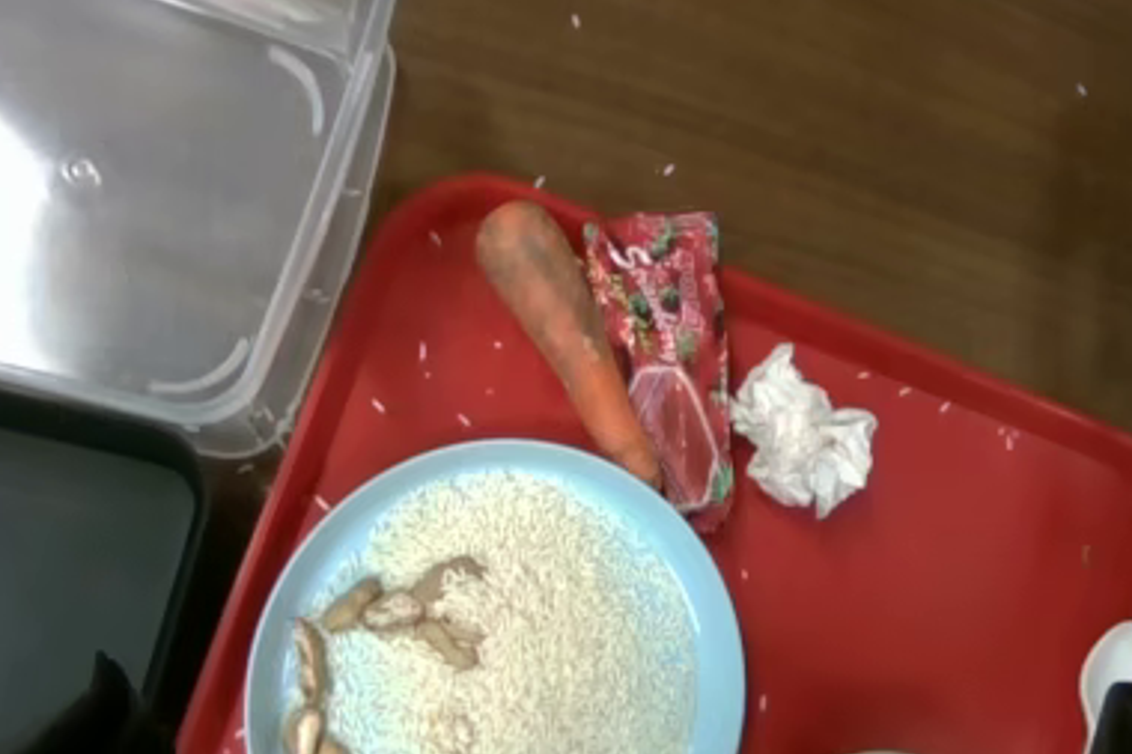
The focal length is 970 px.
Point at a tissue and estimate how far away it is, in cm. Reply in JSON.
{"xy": [811, 466], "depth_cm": 38.2}
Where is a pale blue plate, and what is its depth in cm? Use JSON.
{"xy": [341, 528], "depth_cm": 35.6}
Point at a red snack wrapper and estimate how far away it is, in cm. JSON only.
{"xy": [650, 254], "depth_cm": 40.2}
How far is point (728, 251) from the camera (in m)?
0.44
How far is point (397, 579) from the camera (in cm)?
36.1
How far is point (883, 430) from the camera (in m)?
0.44
